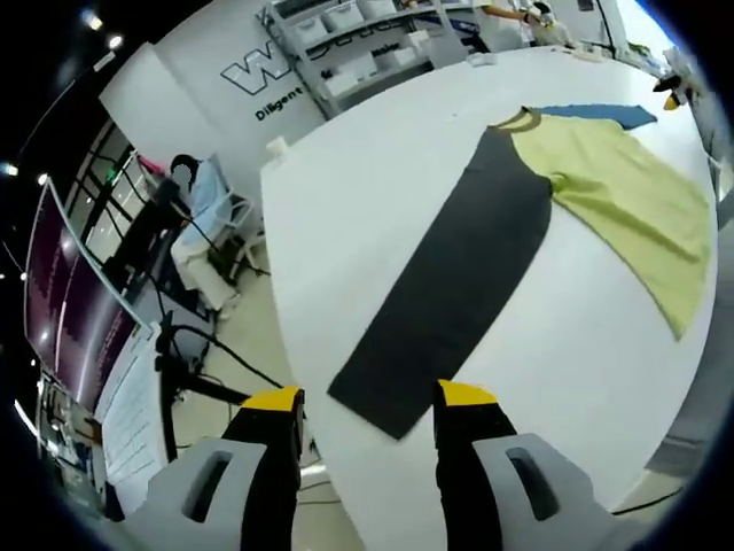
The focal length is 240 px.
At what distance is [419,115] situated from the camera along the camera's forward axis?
50.5 centimetres

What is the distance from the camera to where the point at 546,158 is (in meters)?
0.247

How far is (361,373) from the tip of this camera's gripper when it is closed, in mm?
96

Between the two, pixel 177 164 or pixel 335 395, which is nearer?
pixel 335 395

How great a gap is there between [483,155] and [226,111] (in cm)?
254.5

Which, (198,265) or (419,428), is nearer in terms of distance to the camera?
(419,428)

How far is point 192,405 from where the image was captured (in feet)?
4.501

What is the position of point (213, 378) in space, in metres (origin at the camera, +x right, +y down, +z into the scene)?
(-1.201, 0.783, 1.445)

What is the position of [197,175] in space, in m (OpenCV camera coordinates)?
(-1.317, -0.754, 1.382)

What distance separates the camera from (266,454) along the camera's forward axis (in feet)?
0.180

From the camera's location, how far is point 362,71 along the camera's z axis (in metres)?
1.712

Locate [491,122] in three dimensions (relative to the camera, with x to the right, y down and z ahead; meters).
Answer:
(0.232, -0.297, 0.365)

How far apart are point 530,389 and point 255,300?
1878 millimetres

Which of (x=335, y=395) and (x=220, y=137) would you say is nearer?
(x=335, y=395)

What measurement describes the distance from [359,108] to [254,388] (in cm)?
156.6

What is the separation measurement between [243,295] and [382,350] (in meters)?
1.938

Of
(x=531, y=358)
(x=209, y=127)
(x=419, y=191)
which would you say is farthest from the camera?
(x=209, y=127)

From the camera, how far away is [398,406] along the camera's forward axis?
17.9 cm

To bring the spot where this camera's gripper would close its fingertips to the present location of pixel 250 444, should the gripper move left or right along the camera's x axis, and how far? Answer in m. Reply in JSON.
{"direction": "left", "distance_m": 0.036}

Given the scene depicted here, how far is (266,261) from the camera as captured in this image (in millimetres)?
1898

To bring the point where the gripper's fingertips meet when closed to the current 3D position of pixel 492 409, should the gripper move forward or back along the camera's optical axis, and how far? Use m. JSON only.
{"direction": "back", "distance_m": 0.048}

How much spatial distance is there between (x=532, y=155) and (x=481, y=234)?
0.175 metres

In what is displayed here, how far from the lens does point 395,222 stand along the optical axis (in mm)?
310

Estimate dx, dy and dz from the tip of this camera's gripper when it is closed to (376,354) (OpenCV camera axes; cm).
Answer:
(0.7, 2.2, 9.2)

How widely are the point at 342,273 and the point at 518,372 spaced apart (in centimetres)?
22.3

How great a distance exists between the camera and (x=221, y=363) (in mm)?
1493

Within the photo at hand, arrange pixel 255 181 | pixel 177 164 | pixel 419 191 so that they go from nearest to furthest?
pixel 419 191 < pixel 177 164 < pixel 255 181
